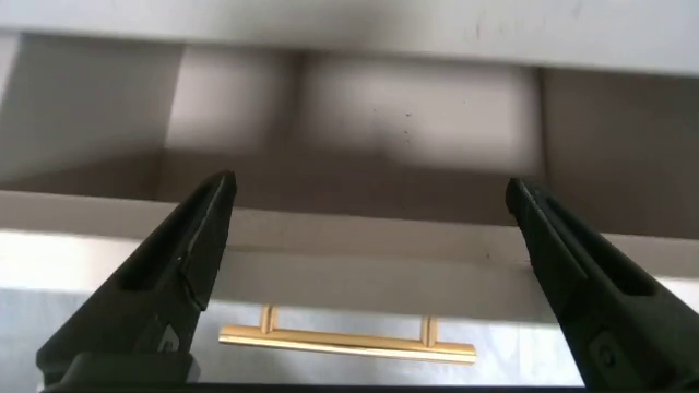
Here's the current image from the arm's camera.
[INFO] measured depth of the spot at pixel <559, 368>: 59.5 cm
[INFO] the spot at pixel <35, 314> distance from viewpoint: 61.9 cm
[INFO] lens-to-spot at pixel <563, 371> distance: 59.3 cm
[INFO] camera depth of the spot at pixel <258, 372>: 59.7 cm
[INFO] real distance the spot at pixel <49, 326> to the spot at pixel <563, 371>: 88.0 cm
